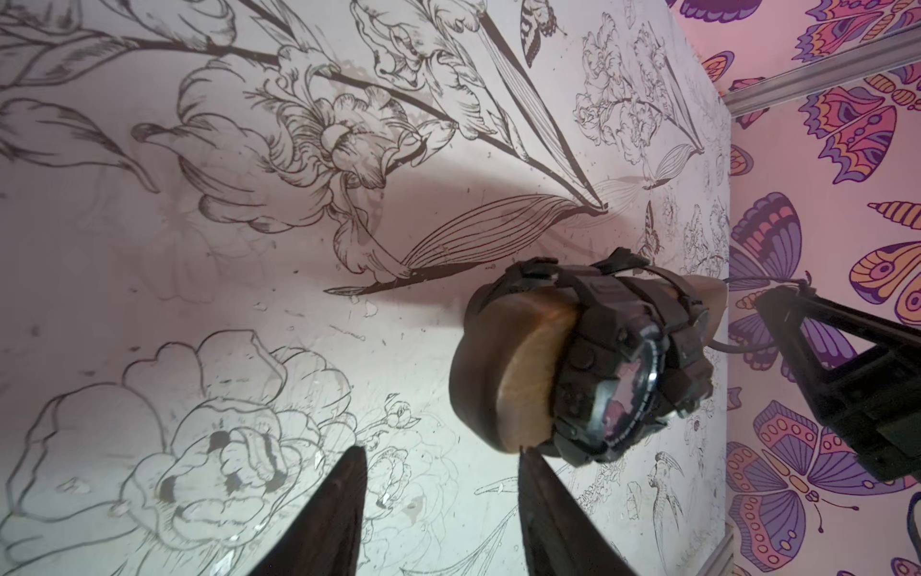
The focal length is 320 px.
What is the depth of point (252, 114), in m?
0.130
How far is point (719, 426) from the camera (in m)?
0.541
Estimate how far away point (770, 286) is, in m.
0.567
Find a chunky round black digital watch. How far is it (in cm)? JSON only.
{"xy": [634, 373], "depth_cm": 11.1}
